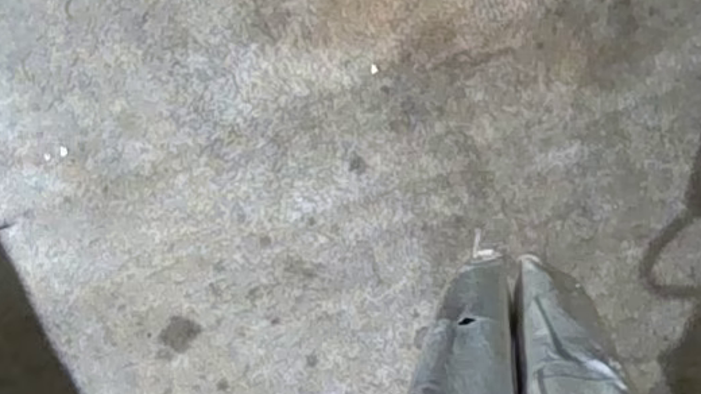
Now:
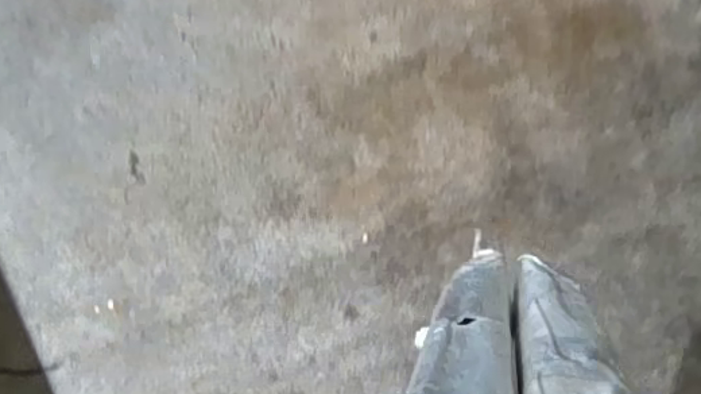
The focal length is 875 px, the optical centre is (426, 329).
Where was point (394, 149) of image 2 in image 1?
out of view
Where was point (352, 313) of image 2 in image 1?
[359, 165]
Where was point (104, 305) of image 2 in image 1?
[55, 152]
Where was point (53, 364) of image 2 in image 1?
[3, 223]
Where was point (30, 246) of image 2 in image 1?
out of view
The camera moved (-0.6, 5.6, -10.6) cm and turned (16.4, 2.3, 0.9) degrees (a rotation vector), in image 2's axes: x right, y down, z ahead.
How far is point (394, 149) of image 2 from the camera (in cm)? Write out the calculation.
In image 1: out of view, so can't triangulate
Estimated depth ≈ 55.6 cm
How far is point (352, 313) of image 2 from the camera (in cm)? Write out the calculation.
In image 1: (359, 165)
Lens distortion: small
Without the rotation = (359, 165) rotated by (-16.4, -2.3, -0.9) degrees = (324, 419)
Disparity in y = 419 − 313 = 106 px
Pixels from centre = 419 − 329 = 90 px
Depth = (focal length × move down − pixels from centre × move ahead) ÷ disparity = (875 × 5.6 − 90 × (-10.6)) ÷ 106 = (4900 − (-954)) ÷ 106 = 5854 ÷ 106 = 55.2 cm
